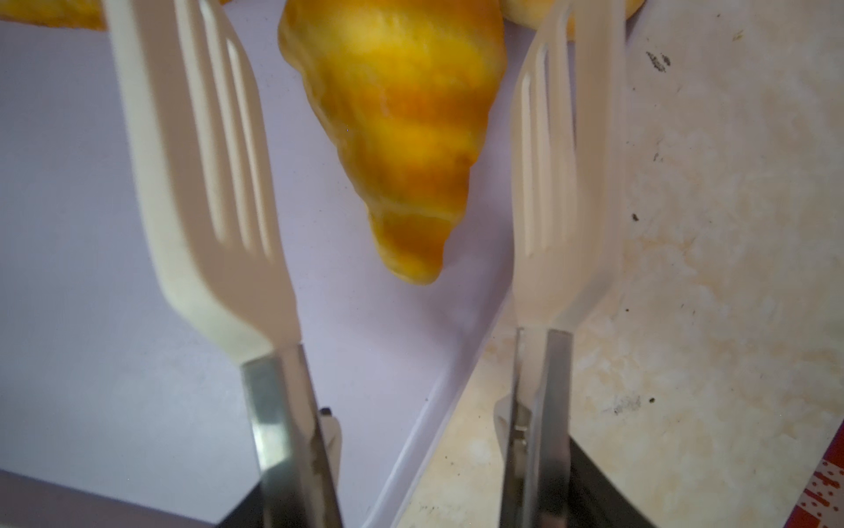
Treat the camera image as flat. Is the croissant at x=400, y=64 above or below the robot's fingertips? above
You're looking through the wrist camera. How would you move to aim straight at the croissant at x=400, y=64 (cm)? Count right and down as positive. [-0.7, -9.6]
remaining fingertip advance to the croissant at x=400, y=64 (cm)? 4.0
